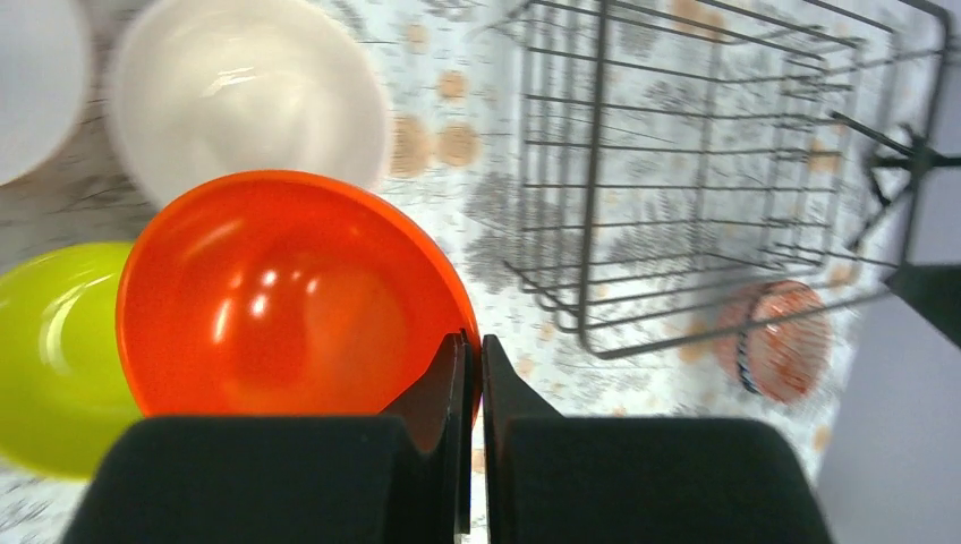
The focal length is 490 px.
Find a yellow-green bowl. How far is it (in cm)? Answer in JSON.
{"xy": [68, 407], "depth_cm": 23.4}
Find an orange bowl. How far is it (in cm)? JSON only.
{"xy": [291, 300], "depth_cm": 16.3}
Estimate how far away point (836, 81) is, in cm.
54.9
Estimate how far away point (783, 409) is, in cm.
62.8
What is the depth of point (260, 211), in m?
0.14
